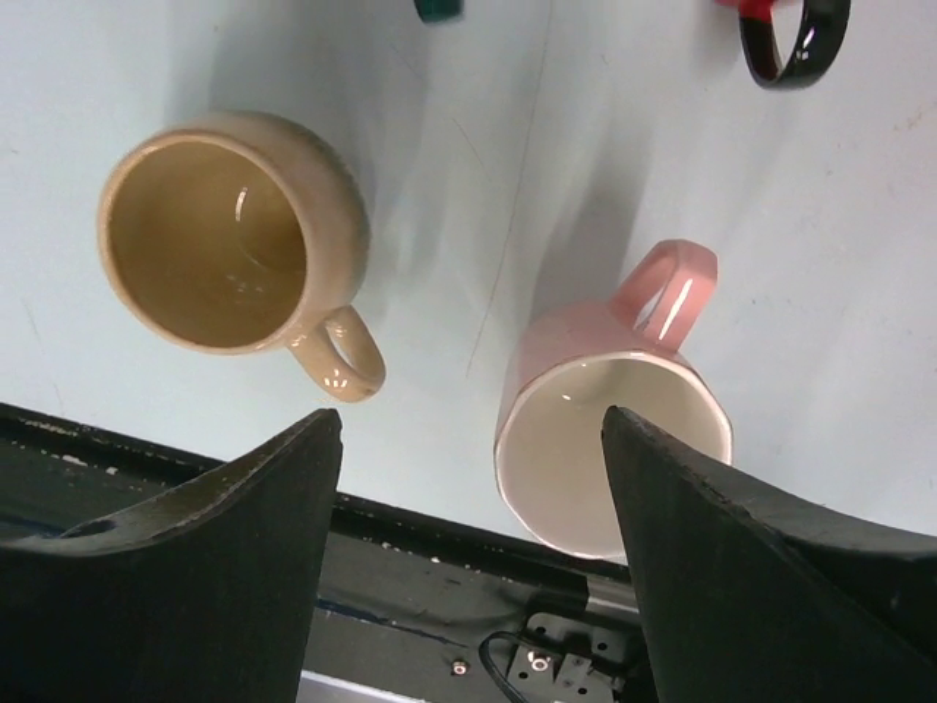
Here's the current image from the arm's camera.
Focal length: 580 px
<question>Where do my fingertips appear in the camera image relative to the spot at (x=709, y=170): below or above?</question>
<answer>Below.</answer>
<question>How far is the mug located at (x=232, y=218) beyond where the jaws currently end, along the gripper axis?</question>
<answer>14.9 cm.</answer>
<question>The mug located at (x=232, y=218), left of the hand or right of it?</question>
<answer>Left.</answer>
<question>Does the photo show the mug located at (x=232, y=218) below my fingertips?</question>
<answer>No.</answer>
